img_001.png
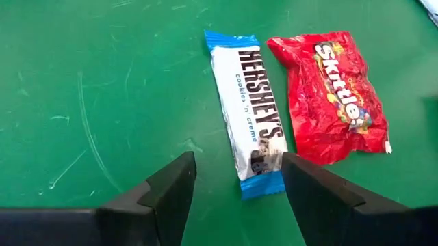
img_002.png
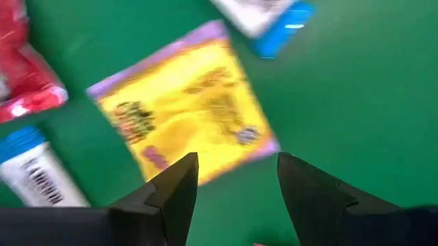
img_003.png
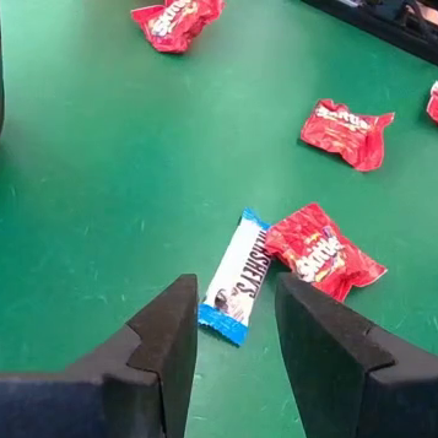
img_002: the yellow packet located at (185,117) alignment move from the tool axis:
left by 1.2 in, then up by 0.7 in
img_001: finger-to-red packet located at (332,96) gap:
2.6 in
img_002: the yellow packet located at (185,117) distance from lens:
4.9 in
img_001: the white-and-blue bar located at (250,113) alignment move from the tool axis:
right by 0.2 in, then up by 0.9 in
